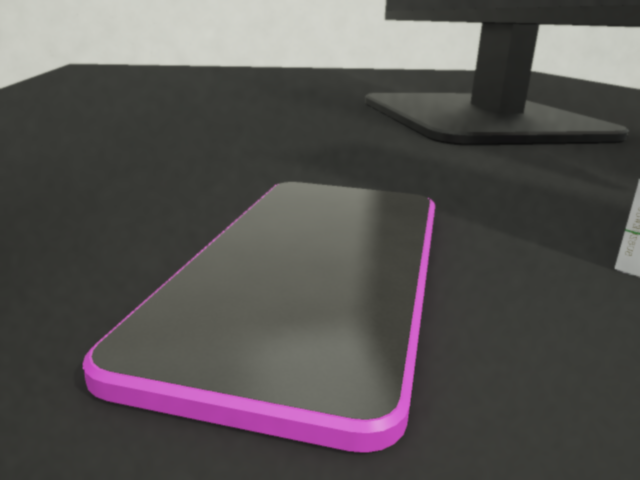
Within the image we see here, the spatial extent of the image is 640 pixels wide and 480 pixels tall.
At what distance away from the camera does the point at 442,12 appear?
0.546 meters

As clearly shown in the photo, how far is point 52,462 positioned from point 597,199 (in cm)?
27.0

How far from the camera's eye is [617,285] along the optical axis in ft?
0.601

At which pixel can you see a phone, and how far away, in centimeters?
(285,321), 13.9 centimeters

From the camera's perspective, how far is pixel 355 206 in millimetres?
227

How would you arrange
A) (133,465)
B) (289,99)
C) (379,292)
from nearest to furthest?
(133,465)
(379,292)
(289,99)

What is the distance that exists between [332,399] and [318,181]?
7.47 inches

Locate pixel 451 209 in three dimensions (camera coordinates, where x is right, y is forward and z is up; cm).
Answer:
(6.3, 25.2, 1.5)

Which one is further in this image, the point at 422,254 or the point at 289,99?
the point at 289,99

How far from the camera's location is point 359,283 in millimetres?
160

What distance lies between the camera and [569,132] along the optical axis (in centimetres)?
39.8

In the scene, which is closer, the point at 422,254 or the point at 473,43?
the point at 422,254

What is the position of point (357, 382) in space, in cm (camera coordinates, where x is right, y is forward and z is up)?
(0.8, 11.6, -3.2)

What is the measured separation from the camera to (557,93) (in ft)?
2.330

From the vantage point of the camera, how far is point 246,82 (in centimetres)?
71.3

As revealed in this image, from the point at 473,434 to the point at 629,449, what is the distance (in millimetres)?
33

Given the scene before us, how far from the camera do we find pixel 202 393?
0.368ft

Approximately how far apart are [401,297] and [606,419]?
5.9 cm
